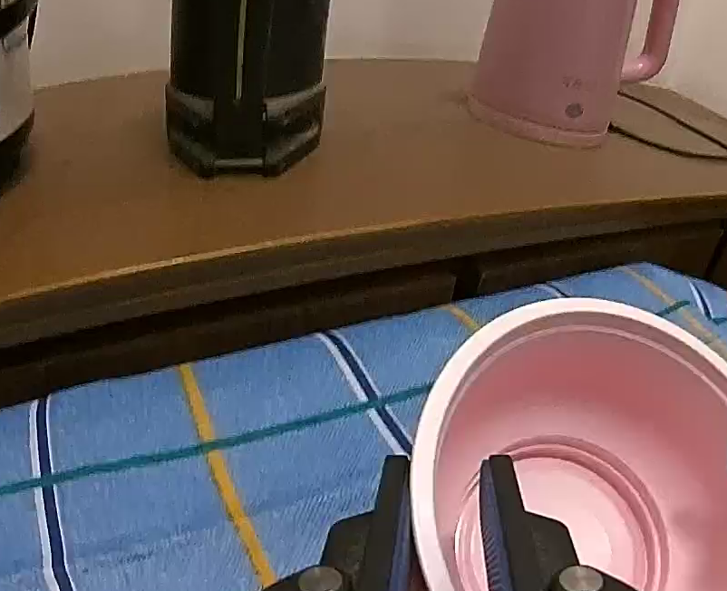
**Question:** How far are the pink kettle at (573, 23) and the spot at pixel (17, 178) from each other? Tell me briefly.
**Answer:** 0.459 meters

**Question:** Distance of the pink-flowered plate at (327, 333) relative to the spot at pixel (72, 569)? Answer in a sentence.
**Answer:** I can't find the pink-flowered plate in this picture.

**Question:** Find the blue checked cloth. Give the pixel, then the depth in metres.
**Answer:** (74, 521), 0.194 meters

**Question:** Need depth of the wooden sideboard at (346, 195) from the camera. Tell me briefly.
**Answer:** 0.342 meters.

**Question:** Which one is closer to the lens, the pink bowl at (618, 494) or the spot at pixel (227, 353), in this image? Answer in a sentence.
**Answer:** Pretty sure it's the pink bowl at (618, 494).

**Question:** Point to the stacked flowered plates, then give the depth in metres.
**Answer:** I can't spot any stacked flowered plates.

